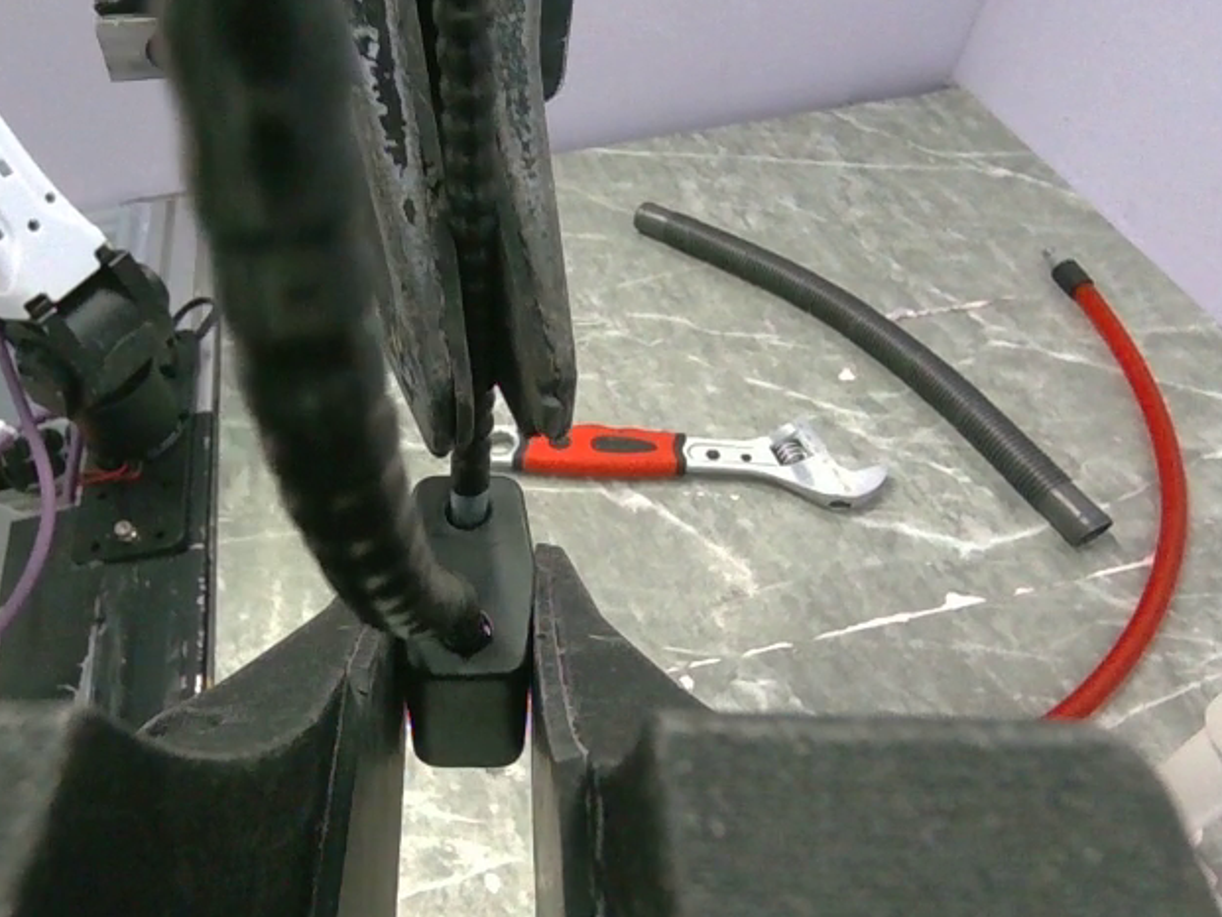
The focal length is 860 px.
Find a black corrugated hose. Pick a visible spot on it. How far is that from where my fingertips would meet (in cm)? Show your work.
Where the fingertips would meet: pixel (476, 564), depth ≈ 14.9 cm
Black corrugated hose: pixel (1047, 489), depth ≈ 50.0 cm
Ahead = object depth − fingertip depth = 50.0 − 14.9 = 35.1 cm
Right of the fingertips ≈ 32.3 cm
Down from the fingertips ≈ 0.0 cm
Straight-line distance = √(ahead² + right² + down²) = √(35.1² + 32.3² + 0.0²) = 47.7 cm
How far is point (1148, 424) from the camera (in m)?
0.55
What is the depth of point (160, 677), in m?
0.48
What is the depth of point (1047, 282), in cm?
63.6
